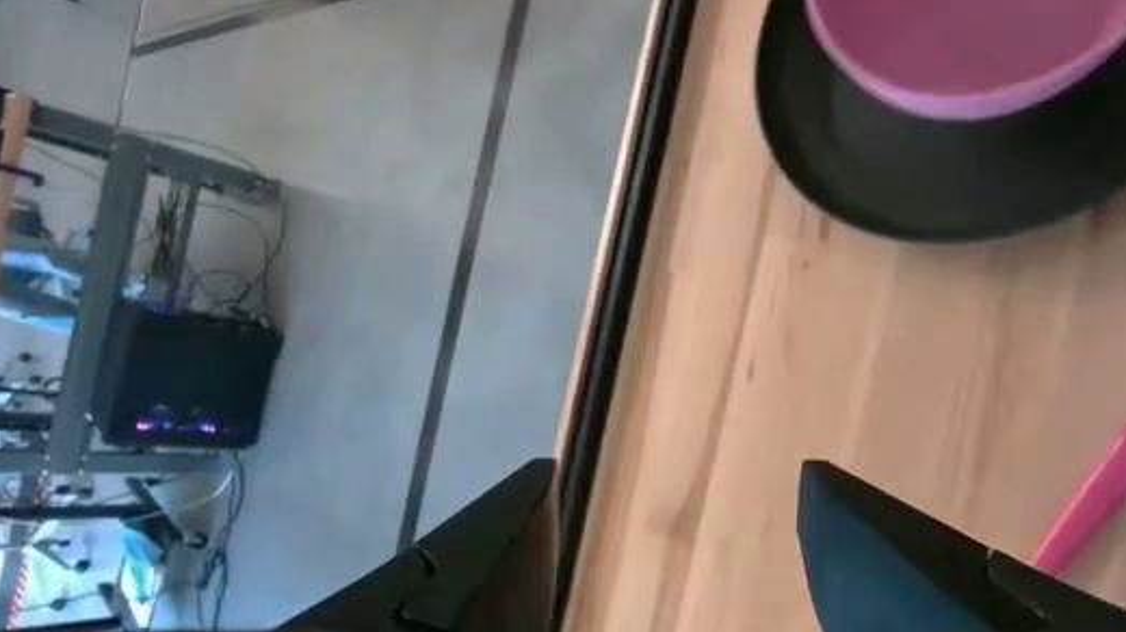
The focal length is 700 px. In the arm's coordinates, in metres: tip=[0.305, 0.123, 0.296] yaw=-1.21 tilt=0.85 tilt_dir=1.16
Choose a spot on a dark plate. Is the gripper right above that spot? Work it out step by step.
Dark plate: at (921, 180)
Going straight down, the gripper lands at: (1043, 510)
Error right in the image ≈ -0.038 m
Error up in the image ≈ 0.180 m
Image right, in the arm's axes = (cos(yaw), sin(yaw)) = (cos(-1.21), sin(-1.21)) = (0.353, -0.936)
Image up, in the arm's axes = (-sin(yaw), cos(yaw)) = (0.936, 0.353)
Move = error right × image right + error up × image up = -0.038 × (0.353, -0.936) + 0.180 × (0.936, 0.353) = (0.155, 0.099) m
Target = tip + move = (0.305, 0.123) + (0.155, 0.099) = (0.460, 0.222) m
Length of the move = √(0.155² + 0.099²) = 0.184 m
Lined up (within 0.02 m)? 0.184 ≥ 0.02, so no
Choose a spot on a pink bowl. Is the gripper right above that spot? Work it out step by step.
Pink bowl: at (964, 46)
Going straight down, the gripper lands at: (1043, 510)
Error right in the image ≈ -0.003 m
Error up in the image ≈ 0.231 m
Image right, in the arm's axes = (cos(yaw), sin(yaw)) = (cos(-1.21), sin(-1.21)) = (0.353, -0.936)
Image up, in the arm's axes = (-sin(yaw), cos(yaw)) = (0.936, 0.353)
Move = error right × image right + error up × image up = -0.003 × (0.353, -0.936) + 0.231 × (0.936, 0.353) = (0.215, 0.084) m
Target = tip + move = (0.305, 0.123) + (0.215, 0.084) = (0.520, 0.207) m
Length of the move = √(0.215² + 0.084²) = 0.231 m
Lined up (within 0.02 m)? 0.231 ≥ 0.02, so no
